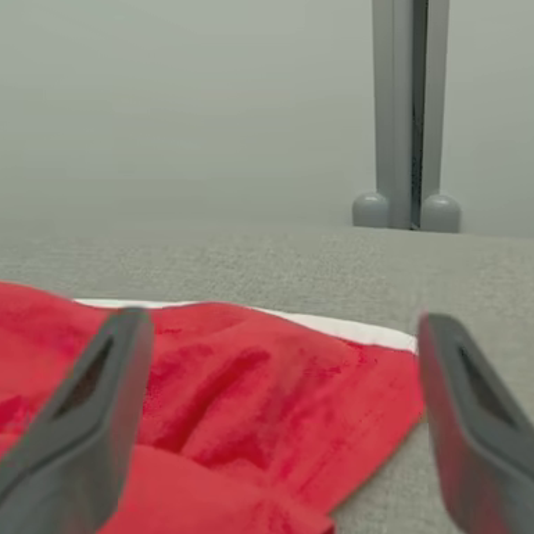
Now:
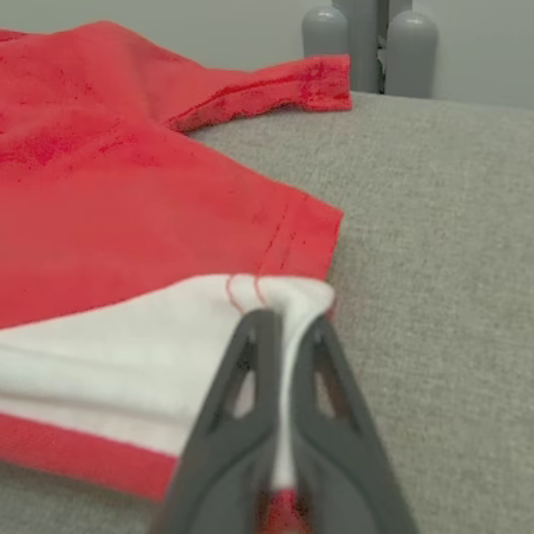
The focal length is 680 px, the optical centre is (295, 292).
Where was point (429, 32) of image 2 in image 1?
[453, 209]
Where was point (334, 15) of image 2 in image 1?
[379, 199]
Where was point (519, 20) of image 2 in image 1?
[523, 199]
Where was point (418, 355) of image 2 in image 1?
[528, 355]
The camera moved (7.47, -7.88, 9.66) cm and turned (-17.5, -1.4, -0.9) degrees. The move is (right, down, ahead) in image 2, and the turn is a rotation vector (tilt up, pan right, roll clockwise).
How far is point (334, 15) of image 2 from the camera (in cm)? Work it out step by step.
Match in image 1: (379, 199)
Lens distortion: small
Without the rotation = (379, 199) rotated by (17.5, 1.4, 0.9) degrees = (408, -28)
Shift in x = 408 - 334 = 74 px
Pixels from centre = 408 - 295 = 113 px
Depth = (focal length · move right - pixels from centre · move ahead) / shift = (680 · 7.47 - 113 · 9.66) / 74 = (5079.6 - 1091.58) / 74 = 3988.02 / 74 = 53.9 cm
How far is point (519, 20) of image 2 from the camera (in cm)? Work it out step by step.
Match in image 1: (523, 199)
Lens distortion: small
Without the rotation = (523, 199) rotated by (17.5, 1.4, 0.9) degrees = (568, -27)
Shift in x = 568 - 519 = 49 px
Pixels from centre = 568 - 295 = 273 px
Depth = (focal length · move right - pixels from centre · move ahead) / shift = (680 · 7.47 - 273 · 9.66) / 49 = (5079.6 - 2637.18) / 49 = 2442.42 / 49 = 49.8 cm
